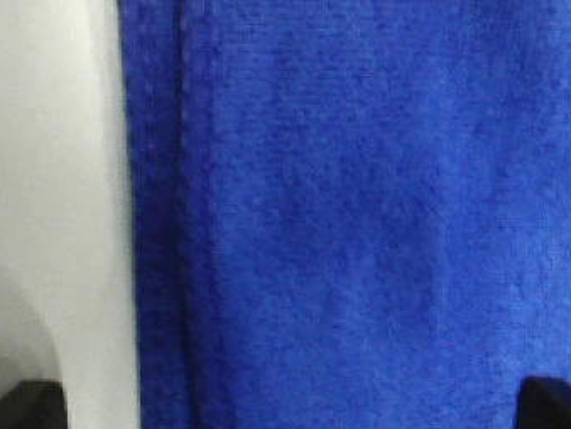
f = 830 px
depth reading for the point at column 169, row 32 (inches)	4.7
the point at column 372, row 4 distance from lens (inches)	5.4
the point at column 105, row 385 depth from viewpoint (inches)	5.1
the point at column 9, row 308/the point at column 391, row 257 farther from lens	point at column 391, row 257
3D dist the point at column 391, row 257 to the point at column 169, row 32 (inches)	2.2
the point at column 331, row 328 distance from lens (inches)	5.5
the point at column 269, row 232 z distance from camera (inches)	5.2
